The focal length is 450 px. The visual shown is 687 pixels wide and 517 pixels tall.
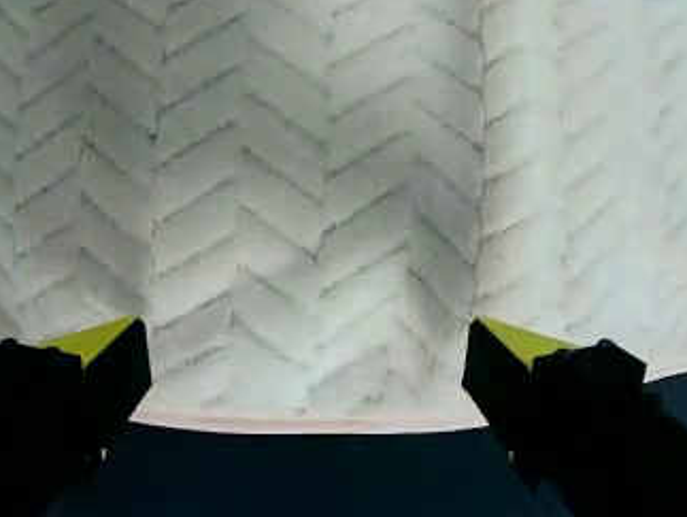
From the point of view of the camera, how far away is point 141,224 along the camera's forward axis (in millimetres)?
128

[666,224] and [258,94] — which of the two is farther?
[666,224]

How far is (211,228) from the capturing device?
13.0cm

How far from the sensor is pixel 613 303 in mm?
148

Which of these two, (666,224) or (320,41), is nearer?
(320,41)

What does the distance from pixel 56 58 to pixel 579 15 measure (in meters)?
0.19

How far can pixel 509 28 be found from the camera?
12.8 cm

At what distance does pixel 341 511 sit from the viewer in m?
0.15

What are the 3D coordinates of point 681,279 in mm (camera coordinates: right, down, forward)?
(144, 17, 152)

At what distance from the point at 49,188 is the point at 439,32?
0.14 m

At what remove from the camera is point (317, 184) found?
0.13m

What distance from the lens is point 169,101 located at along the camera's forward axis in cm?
12.5

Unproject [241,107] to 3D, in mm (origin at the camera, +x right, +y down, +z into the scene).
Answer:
(-31, -45, 127)

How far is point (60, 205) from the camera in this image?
12.5 centimetres

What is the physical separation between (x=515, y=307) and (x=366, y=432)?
6.4 centimetres

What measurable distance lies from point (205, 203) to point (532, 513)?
0.19m

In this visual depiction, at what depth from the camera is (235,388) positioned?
13.6cm

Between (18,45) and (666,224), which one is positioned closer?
(18,45)

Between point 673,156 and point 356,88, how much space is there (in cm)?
13.4

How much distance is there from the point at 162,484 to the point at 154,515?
0.063 feet

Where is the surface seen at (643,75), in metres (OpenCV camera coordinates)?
(0.121, -0.065, 0.138)
